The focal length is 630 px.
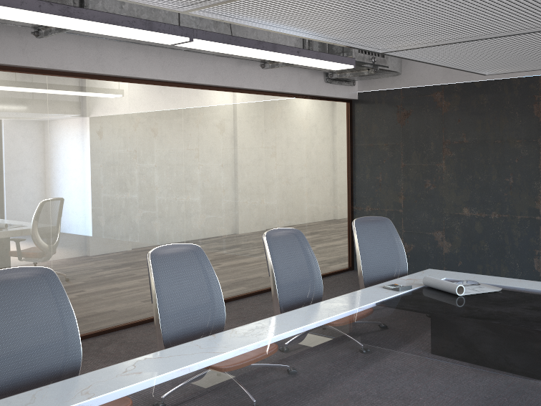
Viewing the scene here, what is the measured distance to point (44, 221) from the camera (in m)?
5.54

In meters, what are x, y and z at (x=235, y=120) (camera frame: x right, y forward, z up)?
(-0.41, 7.28, 0.95)

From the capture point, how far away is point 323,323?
349 cm

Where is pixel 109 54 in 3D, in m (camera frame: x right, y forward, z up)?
(-1.50, 5.82, 1.37)

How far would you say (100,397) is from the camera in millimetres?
2470

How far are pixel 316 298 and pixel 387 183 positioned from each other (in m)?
4.63

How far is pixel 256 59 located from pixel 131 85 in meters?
1.34

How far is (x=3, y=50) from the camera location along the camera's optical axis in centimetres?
506

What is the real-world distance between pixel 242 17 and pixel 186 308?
1.59m

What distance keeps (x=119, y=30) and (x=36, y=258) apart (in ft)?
8.23

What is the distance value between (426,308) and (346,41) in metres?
1.63

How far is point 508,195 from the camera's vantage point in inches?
301

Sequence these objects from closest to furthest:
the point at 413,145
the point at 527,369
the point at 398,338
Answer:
the point at 527,369
the point at 398,338
the point at 413,145

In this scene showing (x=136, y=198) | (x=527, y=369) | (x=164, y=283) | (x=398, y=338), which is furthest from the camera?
(x=136, y=198)

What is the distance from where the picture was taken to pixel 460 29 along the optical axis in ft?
10.9

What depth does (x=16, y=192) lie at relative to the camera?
210 inches

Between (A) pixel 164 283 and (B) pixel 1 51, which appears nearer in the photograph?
(A) pixel 164 283

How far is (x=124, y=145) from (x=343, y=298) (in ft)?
9.92

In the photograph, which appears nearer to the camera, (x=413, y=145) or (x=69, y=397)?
(x=69, y=397)

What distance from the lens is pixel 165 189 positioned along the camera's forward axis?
6546mm

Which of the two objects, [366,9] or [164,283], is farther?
[164,283]

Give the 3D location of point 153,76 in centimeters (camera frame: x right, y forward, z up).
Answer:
(-116, 621, 125)

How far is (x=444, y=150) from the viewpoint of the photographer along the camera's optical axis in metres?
8.15
